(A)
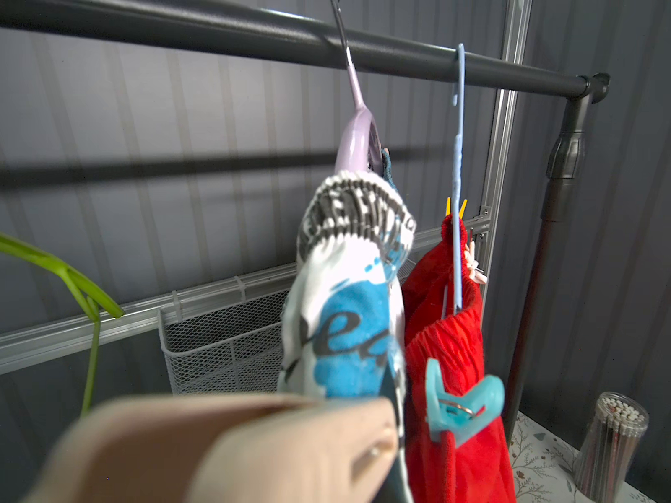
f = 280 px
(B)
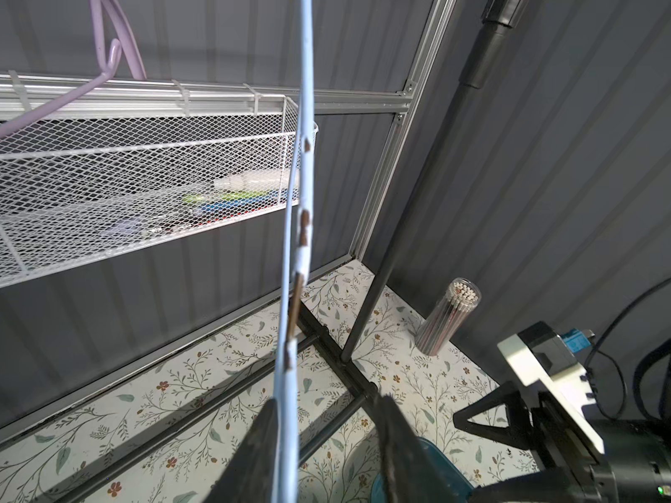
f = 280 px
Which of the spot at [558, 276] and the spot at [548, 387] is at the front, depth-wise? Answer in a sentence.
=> Looking at the spot at [558, 276] and the spot at [548, 387], what sits nearer the lens is the spot at [548, 387].
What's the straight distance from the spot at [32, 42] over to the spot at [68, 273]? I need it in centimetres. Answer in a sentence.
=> The spot at [68, 273] lies at a distance from the spot at [32, 42] of about 26.3 centimeters.
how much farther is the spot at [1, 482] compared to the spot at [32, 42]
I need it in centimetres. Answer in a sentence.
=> Subtracting the depth of the spot at [32, 42] from that of the spot at [1, 482] gives 13.0 centimeters.
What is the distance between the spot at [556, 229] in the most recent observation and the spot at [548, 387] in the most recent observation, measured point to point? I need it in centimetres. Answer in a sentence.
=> The direct distance between the spot at [556, 229] in the most recent observation and the spot at [548, 387] in the most recent observation works out to 43.6 centimeters.
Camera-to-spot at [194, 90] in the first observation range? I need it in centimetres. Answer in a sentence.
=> The spot at [194, 90] in the first observation is at a depth of 33.3 centimeters.
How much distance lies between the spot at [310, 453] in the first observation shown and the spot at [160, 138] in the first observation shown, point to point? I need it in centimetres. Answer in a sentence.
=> The vector from the spot at [310, 453] in the first observation shown to the spot at [160, 138] in the first observation shown has a length of 37.5 centimeters.
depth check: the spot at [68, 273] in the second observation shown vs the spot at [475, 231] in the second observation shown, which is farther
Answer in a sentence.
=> Of the spot at [68, 273] in the second observation shown and the spot at [475, 231] in the second observation shown, the one farther from the camera is the spot at [475, 231] in the second observation shown.
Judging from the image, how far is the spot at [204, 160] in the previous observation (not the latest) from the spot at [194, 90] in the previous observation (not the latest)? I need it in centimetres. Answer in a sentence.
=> The 3D distance between the spot at [204, 160] in the previous observation (not the latest) and the spot at [194, 90] in the previous observation (not the latest) comes to 7.6 centimeters.
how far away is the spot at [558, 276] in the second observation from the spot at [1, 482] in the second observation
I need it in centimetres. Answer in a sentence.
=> The spot at [1, 482] in the second observation and the spot at [558, 276] in the second observation are 97.9 centimeters apart.
